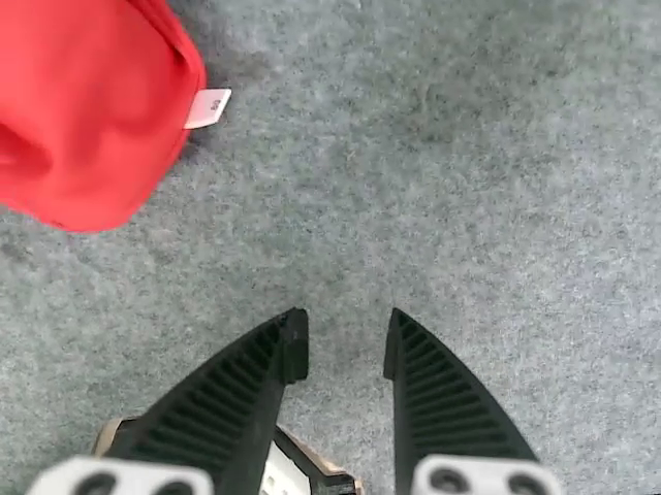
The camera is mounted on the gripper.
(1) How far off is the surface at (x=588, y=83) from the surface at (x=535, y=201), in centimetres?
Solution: 5.3 cm
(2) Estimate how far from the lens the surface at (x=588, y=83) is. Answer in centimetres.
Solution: 19.6 cm
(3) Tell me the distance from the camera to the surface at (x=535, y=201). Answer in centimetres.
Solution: 21.0 cm
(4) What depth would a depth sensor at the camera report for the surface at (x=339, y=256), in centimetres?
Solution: 21.2 cm
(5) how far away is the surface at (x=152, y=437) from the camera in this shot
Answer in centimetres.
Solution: 8.2 cm
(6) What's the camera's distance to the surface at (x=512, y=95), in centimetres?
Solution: 19.6 cm
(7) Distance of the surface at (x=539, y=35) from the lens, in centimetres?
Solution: 18.9 cm
